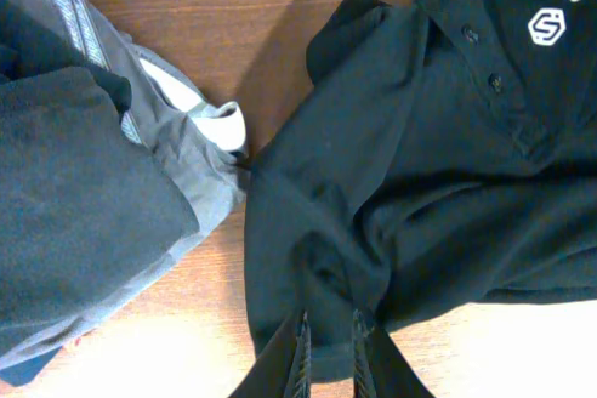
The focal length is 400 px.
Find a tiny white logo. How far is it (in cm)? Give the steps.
Location: (547, 23)
Edge pixels: (528, 27), (566, 27)
Span in pixels = 566 - 528 = 38 px
True span ≈ 2.5 cm
Depth = focal length · true span / span in pixels = 400 · 2.5 / 38 = 26.3 cm
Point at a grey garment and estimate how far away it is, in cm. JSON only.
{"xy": [200, 168], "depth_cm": 25.8}
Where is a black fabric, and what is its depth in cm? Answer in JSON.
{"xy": [488, 169], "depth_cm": 27.8}
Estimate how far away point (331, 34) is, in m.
0.28
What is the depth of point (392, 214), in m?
0.27
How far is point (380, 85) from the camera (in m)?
0.26
